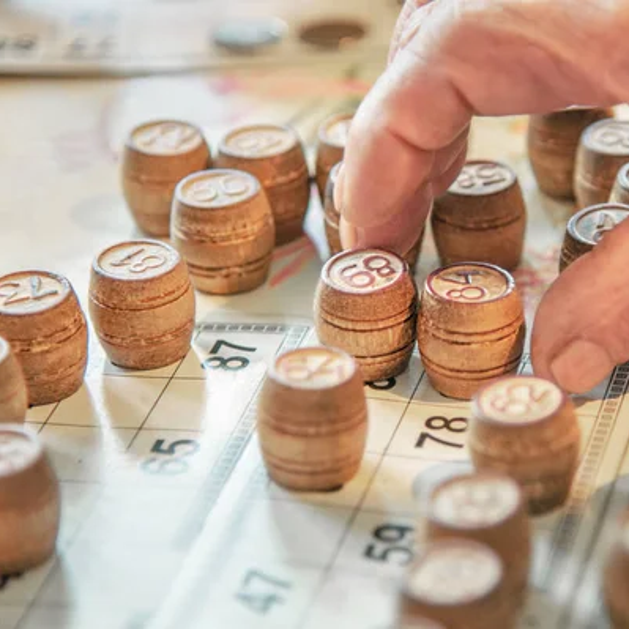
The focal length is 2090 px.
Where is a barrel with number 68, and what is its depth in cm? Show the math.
Location: (368, 309)
Edge pixels: (350, 251), (388, 377)
Apparent size = sqrt((388 - 350)^2 + (377 - 251)^2) = 132 px
Physical size: about 2.7 cm
Distance from the camera = focal length * physical size / apparent size = 2090 * 2.7 / 132 = 42.8 cm
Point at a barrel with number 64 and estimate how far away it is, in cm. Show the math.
Location: (312, 420)
Edge pixels: (309, 491), (316, 347)
Apparent size = sqrt((316 - 309)^2 + (491 - 347)^2) = 144 px
Physical size: about 2.8 cm
Distance from the camera = focal length * physical size / apparent size = 2090 * 2.8 / 144 = 40.6 cm
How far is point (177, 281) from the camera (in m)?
0.444
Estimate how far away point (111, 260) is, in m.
0.449
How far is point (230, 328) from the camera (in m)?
0.466
